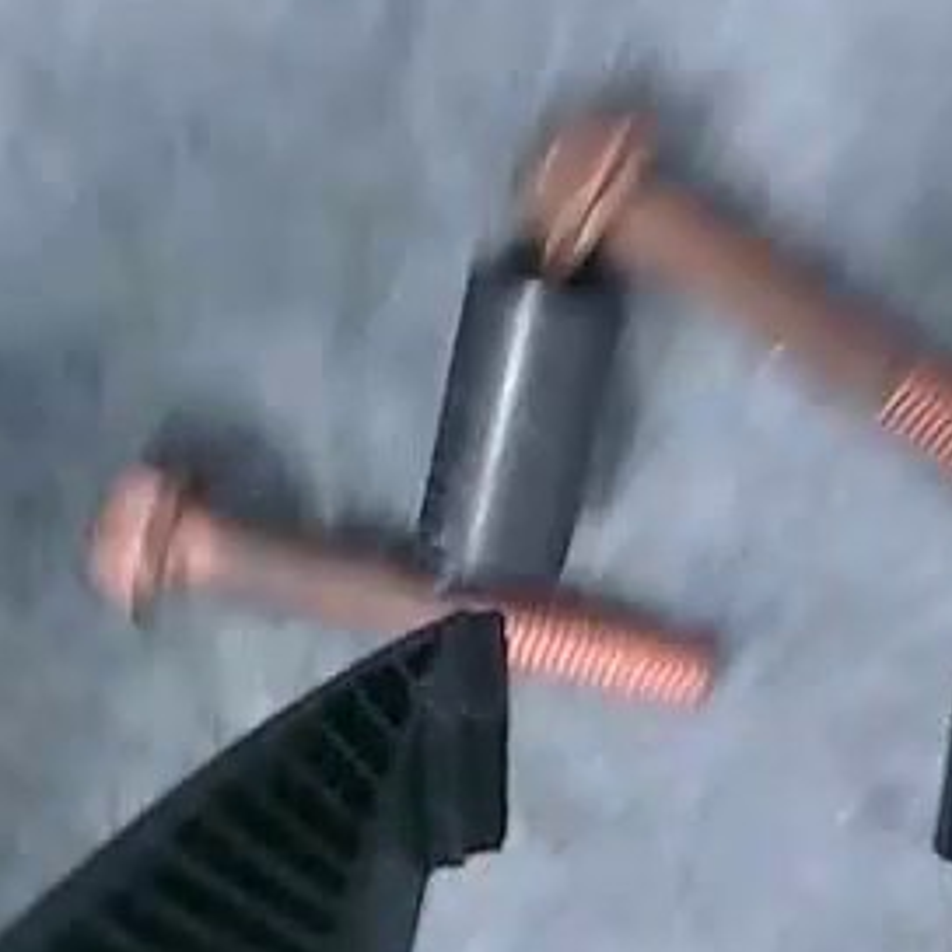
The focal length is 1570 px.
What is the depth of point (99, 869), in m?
0.098
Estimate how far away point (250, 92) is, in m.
0.177
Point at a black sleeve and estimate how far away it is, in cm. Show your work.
Location: (523, 418)
Edge pixels: (489, 579), (558, 272)
Size in the image = sqrt((558 - 489)^2 + (579 - 272)^2) = 315 px
Real size: about 3.6 cm
Distance from the camera = focal length * real size / size in the image = 1570 * 3.6 / 315 = 17.9 cm
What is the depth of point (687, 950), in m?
0.211
